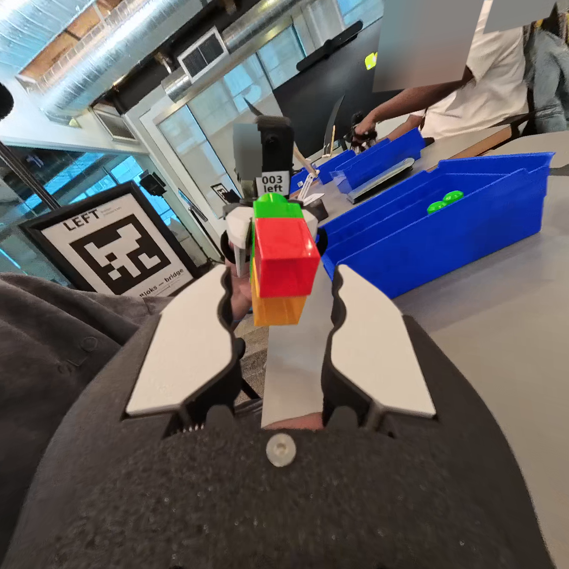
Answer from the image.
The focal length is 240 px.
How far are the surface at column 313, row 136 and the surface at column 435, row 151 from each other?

Estimated: 3.19 m.

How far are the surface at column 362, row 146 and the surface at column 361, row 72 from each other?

Estimated: 3.08 m.

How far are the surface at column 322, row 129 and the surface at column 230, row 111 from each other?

Estimated: 2.12 m.

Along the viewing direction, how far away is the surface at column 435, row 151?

0.84 m or so.

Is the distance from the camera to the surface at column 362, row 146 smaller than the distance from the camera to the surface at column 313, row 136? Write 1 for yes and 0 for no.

1

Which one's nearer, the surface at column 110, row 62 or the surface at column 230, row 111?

The closer one is the surface at column 110, row 62.

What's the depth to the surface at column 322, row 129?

Looks like 3.49 m.

